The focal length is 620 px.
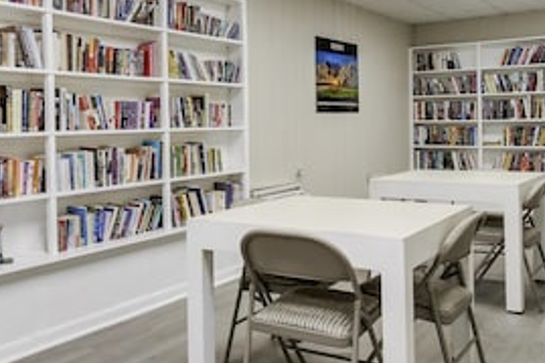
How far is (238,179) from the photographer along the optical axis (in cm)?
507

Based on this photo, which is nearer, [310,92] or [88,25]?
[88,25]

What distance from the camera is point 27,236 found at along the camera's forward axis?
355cm

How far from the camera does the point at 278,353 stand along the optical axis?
3.34 m

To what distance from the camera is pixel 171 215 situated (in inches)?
171

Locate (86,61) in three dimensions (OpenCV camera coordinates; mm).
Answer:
(-1153, -738, 3715)

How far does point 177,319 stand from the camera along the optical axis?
156 inches

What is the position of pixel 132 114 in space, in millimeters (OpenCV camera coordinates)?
(-938, -448, 4067)

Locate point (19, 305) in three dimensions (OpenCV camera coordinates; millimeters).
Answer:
(-1391, 674, 3351)

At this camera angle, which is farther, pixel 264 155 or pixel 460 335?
pixel 264 155

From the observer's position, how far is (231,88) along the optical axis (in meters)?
4.99

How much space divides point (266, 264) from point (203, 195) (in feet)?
7.47

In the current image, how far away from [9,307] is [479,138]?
6769 millimetres

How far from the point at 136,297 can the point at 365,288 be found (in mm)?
1871

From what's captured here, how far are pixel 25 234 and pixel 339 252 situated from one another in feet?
6.98

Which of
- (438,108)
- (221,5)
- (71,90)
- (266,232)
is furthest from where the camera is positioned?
(438,108)

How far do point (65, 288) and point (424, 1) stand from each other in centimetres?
530

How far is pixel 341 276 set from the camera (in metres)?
2.27

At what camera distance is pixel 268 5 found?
5744mm

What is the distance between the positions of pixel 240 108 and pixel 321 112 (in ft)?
5.65

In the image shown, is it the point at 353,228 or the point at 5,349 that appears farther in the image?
the point at 5,349

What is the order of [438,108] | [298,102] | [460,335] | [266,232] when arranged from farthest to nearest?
[438,108] → [298,102] → [460,335] → [266,232]

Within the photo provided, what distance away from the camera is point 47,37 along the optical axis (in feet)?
11.1
